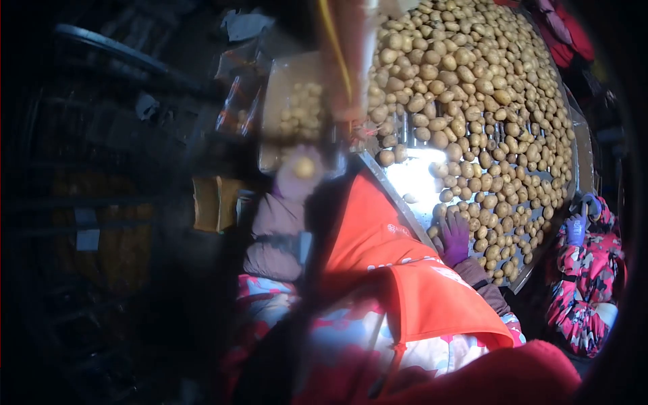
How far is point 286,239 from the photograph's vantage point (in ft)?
1.364

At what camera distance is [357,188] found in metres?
0.584

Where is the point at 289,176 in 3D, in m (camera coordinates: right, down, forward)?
(-0.065, -0.064, 0.456)

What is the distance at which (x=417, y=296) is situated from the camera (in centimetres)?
18.7

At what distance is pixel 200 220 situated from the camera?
868mm

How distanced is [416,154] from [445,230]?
22.9 centimetres

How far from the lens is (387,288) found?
0.214 m

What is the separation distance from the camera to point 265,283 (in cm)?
35.3

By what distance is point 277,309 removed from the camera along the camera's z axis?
26.6 centimetres

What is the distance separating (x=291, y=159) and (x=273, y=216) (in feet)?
0.453

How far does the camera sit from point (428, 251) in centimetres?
41.9

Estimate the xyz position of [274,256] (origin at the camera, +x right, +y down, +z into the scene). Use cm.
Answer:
(-8.3, 9.6, 37.9)

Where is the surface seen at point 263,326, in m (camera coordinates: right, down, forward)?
(-0.069, 0.151, 0.222)

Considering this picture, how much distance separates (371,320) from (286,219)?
0.908 ft

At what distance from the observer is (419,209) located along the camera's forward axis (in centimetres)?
55.2
